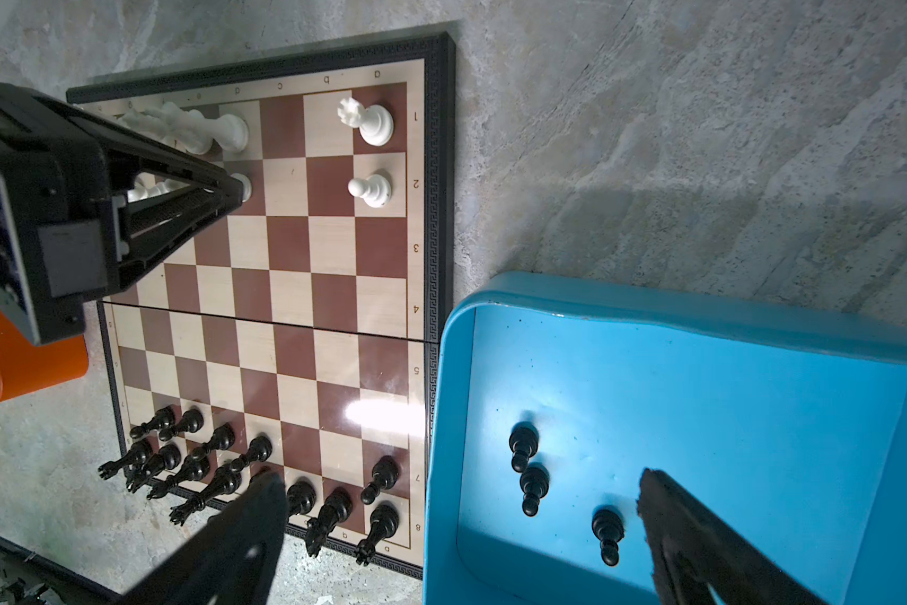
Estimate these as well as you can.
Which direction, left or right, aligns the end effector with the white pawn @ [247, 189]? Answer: left
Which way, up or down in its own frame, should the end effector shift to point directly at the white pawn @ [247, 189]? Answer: up
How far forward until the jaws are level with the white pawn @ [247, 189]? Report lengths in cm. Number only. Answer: 15.7
